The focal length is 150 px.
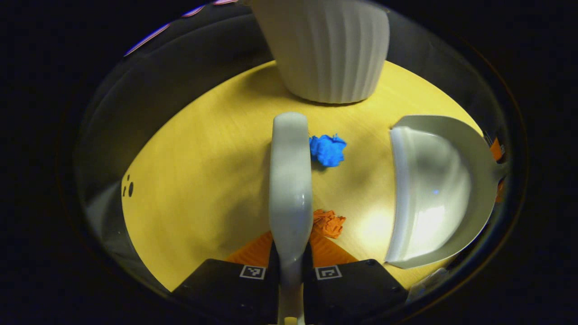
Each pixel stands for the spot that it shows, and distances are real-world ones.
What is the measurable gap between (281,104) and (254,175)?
126mm

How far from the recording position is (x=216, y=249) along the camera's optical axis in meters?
0.144

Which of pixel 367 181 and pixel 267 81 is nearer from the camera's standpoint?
pixel 367 181

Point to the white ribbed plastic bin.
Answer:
[327,49]

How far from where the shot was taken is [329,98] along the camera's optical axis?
18.1 cm

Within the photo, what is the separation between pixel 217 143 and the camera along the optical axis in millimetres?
193

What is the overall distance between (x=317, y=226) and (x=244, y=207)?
86mm

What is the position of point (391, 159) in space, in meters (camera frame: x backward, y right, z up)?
(-0.151, 0.132, 0.009)

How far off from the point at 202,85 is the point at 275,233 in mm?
374

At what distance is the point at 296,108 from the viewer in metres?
0.195

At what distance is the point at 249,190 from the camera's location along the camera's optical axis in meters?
0.164

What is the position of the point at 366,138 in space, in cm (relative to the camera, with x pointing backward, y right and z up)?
(-16.5, 10.1, 4.0)

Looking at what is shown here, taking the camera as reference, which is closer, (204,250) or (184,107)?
(204,250)

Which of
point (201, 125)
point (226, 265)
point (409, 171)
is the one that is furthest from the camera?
point (201, 125)

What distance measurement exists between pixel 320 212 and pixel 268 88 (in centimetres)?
23.9

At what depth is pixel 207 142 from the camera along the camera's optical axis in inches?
7.77

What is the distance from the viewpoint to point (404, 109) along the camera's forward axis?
170mm

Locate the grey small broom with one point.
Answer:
(290, 176)

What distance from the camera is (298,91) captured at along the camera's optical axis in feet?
0.628
